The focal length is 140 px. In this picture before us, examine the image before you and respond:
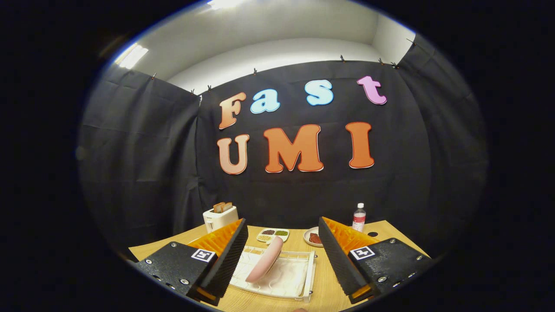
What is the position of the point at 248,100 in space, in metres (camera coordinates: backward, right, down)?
(-0.919, -0.243, -0.505)

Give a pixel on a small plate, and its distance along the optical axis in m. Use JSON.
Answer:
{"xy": [313, 237], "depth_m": 0.548}

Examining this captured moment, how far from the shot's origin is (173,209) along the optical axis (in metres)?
0.726

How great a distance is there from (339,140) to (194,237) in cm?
95.7

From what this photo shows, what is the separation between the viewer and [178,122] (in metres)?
0.857

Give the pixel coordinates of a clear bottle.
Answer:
(359,217)

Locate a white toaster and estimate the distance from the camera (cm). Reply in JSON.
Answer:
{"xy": [220, 218], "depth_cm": 54.6}

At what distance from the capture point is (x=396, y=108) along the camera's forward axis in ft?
2.053

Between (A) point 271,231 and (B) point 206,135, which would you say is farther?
(B) point 206,135

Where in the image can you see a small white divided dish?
(273,234)

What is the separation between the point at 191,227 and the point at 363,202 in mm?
1172

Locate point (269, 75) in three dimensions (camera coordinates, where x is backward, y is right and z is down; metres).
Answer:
(-0.900, -0.102, -0.766)

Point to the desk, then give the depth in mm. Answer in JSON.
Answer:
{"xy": [381, 229], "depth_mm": 492}

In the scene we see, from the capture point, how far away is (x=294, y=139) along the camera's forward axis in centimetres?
79.8

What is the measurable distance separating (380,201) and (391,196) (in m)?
0.078

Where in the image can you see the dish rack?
(299, 281)

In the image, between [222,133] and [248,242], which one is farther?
[222,133]

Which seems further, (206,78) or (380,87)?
(206,78)

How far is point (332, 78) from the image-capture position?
0.762m

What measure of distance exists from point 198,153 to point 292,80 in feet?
3.125

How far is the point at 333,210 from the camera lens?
27.59 inches

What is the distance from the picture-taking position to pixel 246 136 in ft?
2.924

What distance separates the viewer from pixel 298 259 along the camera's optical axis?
1.243ft
